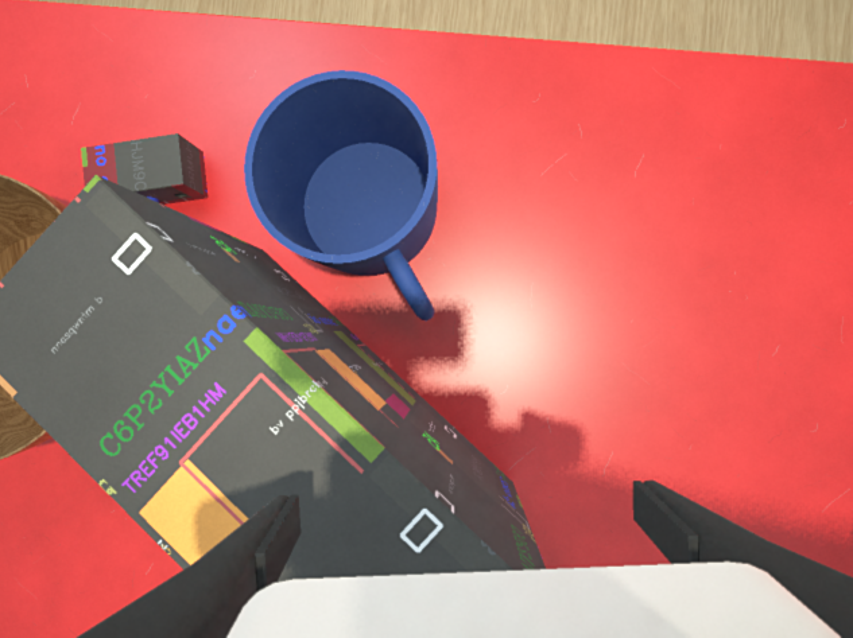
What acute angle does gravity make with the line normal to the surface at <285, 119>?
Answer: about 89 deg
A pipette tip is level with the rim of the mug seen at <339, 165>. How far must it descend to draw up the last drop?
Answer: about 7.9 cm
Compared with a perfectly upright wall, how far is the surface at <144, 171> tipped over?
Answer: about 90 deg
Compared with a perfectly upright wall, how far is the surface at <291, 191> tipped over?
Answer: about 3 deg
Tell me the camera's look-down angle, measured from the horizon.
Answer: about 86 deg
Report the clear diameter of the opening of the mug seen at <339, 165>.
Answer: about 8.6 cm
